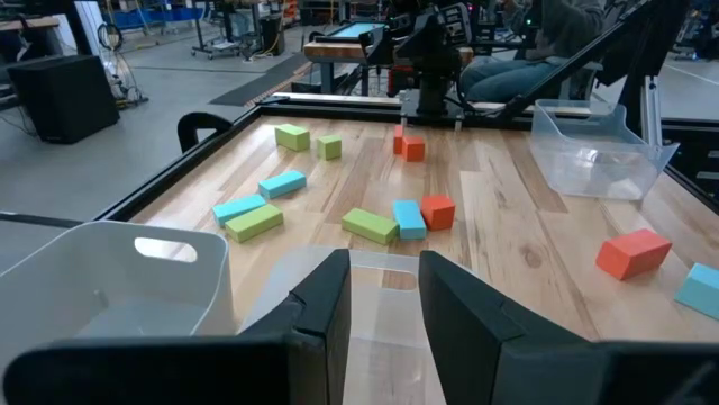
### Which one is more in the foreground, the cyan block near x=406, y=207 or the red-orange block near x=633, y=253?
The closer one is the red-orange block.

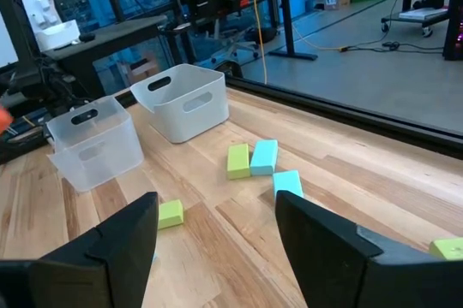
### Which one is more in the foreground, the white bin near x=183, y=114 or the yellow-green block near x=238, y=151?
The closer one is the yellow-green block.

